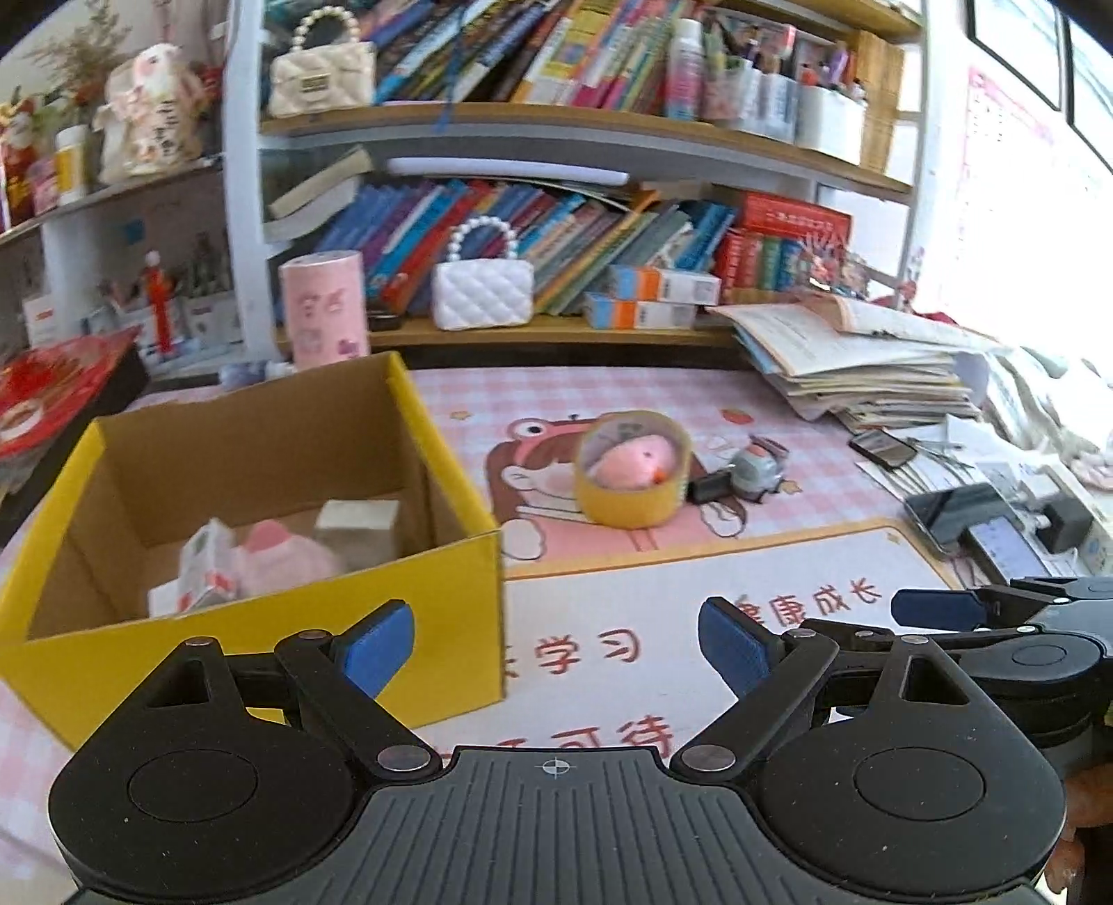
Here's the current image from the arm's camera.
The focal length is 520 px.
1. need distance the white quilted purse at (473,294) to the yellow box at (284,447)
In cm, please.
34.8 cm
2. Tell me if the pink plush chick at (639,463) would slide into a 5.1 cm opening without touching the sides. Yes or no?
Yes
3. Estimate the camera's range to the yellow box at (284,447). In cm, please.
33.8 cm
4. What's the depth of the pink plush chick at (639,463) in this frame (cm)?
36.0 cm
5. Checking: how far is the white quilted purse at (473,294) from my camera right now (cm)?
60.4 cm
